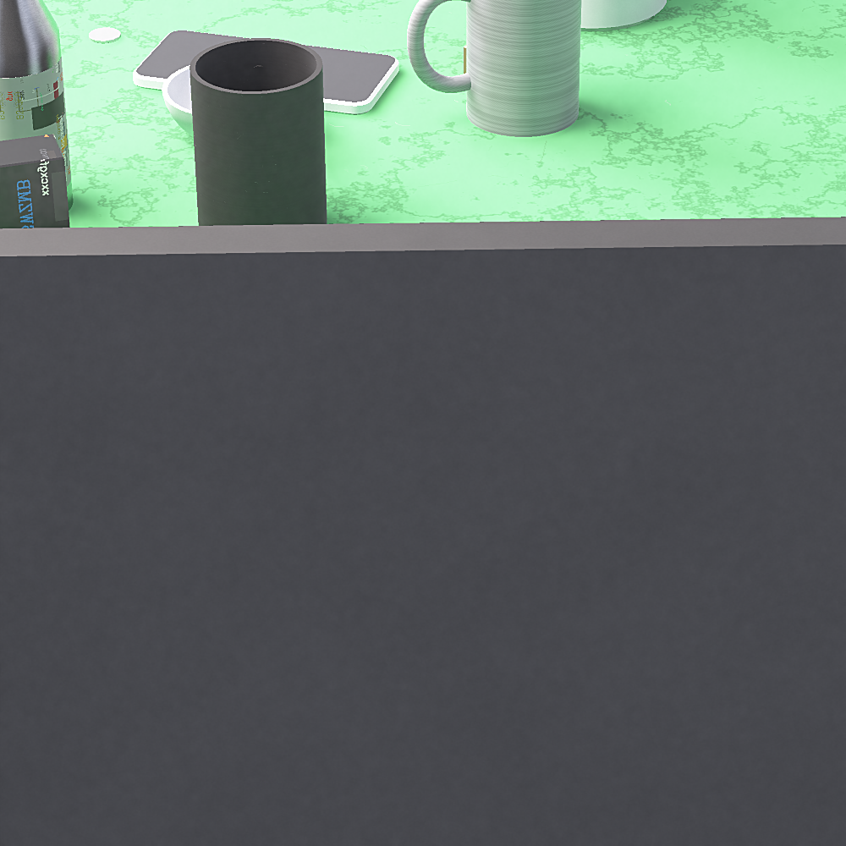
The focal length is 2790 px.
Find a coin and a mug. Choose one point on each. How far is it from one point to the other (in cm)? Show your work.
Coin: at (104, 35), depth ≈ 174.6 cm
Mug: at (259, 134), depth ≈ 146.0 cm
Difference across the image ≈ 14.6 cm
Depth difference = 174.6 - 146.0 = 28.6 cm
Straight-line distance = √(difference across the image² + depth difference²) = √(14.6² + 28.6²) = 32.1 cm
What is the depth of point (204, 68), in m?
1.49
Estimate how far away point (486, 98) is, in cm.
162.0
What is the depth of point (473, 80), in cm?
162.5
